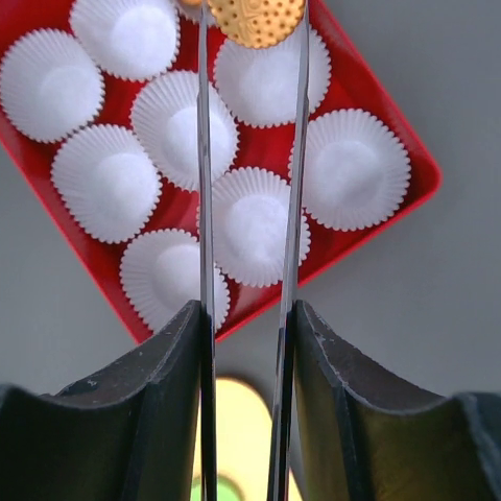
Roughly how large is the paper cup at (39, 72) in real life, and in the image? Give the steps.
Physical size ~ 7.0 cm
Opposite edges: (18, 41), (76, 128)
Size in the image = sqrt((76 - 18)**2 + (128 - 41)**2) = 105 px
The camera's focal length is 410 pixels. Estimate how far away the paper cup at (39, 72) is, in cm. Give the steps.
Depth = focal length * physical size / size in the image = 410 * 7.0 / 105 = 27.3 cm
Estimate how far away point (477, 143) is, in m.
0.278
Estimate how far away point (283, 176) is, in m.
0.275
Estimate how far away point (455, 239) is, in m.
0.282
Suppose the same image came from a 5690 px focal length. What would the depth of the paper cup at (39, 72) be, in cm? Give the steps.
Depth = focal length * physical size / size in the image = 5690 * 7.0 / 105 = 379.3 cm
